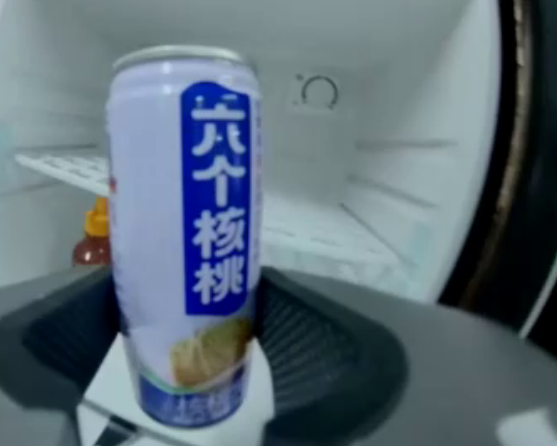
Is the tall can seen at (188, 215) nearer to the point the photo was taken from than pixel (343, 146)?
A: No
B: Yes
B
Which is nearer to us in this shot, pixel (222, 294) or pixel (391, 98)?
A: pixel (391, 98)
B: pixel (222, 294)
B
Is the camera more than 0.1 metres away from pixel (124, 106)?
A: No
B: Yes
A
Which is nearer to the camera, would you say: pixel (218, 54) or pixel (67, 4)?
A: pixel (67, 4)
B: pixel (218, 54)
B
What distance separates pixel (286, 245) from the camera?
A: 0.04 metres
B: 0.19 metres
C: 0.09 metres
B
